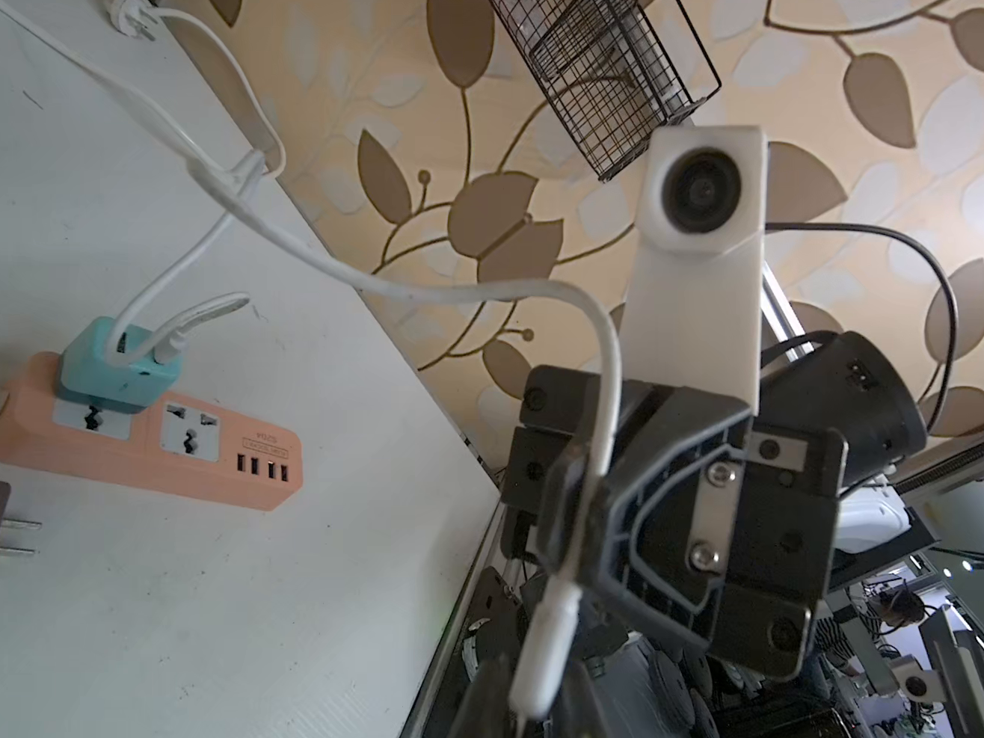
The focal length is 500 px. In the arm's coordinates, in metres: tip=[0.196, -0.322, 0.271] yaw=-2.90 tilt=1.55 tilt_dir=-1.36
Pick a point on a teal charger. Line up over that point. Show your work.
Teal charger: at (115, 376)
Where the gripper would land: below the image
Error right in the image ~ -0.113 m
Error up in the image ~ 0.169 m
Image right, in the arm's axes = (cos(yaw), sin(yaw)) = (cos(-2.90), sin(-2.90)) = (-0.971, -0.239)
Image up, in the arm's axes = (-sin(yaw), cos(yaw)) = (0.239, -0.971)
Move = error right * image right + error up * image up = -0.113 * (-0.971, -0.239) + 0.169 * (0.239, -0.971) = (0.150, -0.137) m
Goal = tip + move = (0.196, -0.322) + (0.150, -0.137) = (0.346, -0.459) m
Distance to move = sqrt(0.150**2 + (-0.137)**2) = 0.203 m
Lined up before the move (within 0.02 m)? 0.203 >= 0.02, so no
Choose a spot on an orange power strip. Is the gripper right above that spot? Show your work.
Orange power strip: at (144, 452)
Where the gripper would land: below the image
Error right in the image ~ -0.080 m
Error up in the image ~ 0.174 m
Image right, in the arm's axes = (cos(yaw), sin(yaw)) = (cos(-2.90), sin(-2.90)) = (-0.971, -0.239)
Image up, in the arm's axes = (-sin(yaw), cos(yaw)) = (0.239, -0.971)
Move = error right * image right + error up * image up = -0.080 * (-0.971, -0.239) + 0.174 * (0.239, -0.971) = (0.119, -0.150) m
Goal = tip + move = (0.196, -0.322) + (0.119, -0.150) = (0.315, -0.472) m
Distance to move = sqrt(0.119**2 + (-0.150)**2) = 0.191 m
Lined up (within 0.02 m)? 0.191 >= 0.02, so no
